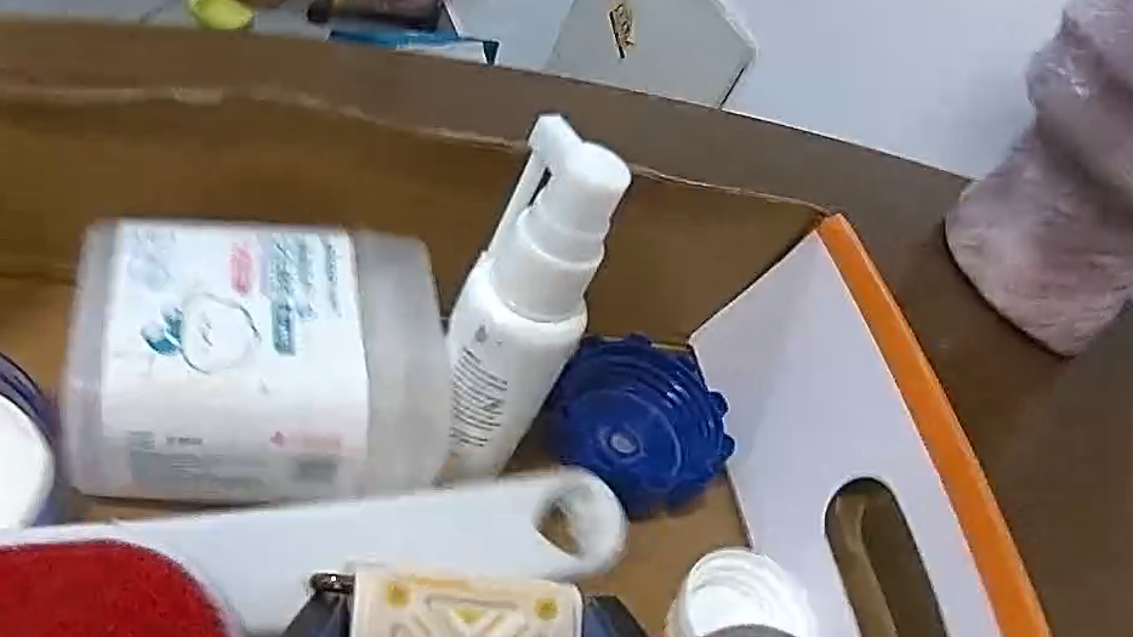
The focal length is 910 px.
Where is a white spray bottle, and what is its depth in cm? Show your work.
Position in the image: (535, 300)
Opposite edges: (467, 279), (584, 331)
Size in pixels = √((584 − 467)² + (331 − 279)²) = 128 px
Real size ≈ 2.8 cm
Depth = focal length × real size / size in pixels = 910 × 2.8 / 128 = 19.9 cm
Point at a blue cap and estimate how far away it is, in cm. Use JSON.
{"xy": [638, 421], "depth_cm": 24.6}
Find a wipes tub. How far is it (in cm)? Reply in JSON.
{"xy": [244, 360], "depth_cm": 18.5}
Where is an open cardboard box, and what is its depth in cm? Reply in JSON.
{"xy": [256, 154], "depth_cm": 21.6}
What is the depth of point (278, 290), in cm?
20.0
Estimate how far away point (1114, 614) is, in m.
0.299
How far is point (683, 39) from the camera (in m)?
1.059
